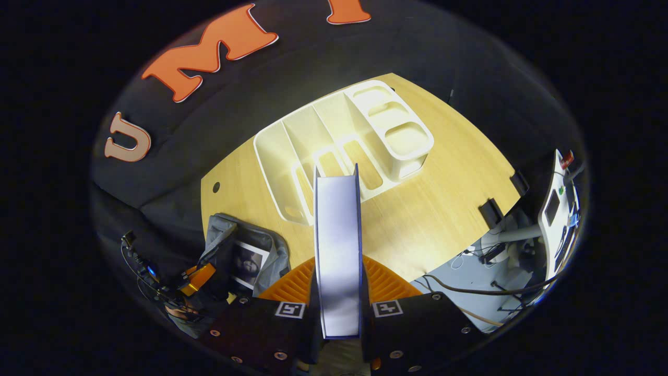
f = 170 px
Operator: is the schoolbag at (271, 250) more distant from the lens than the spot at pixel (396, 109)
Yes or no?
Robot: yes
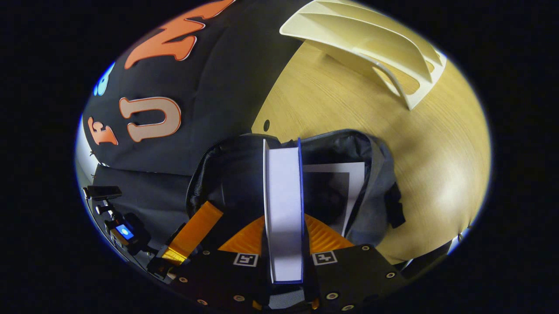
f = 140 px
Operator: is the spot at pixel (263, 230) more distant from the lens than the spot at pixel (330, 173)
Yes or no?
Robot: no
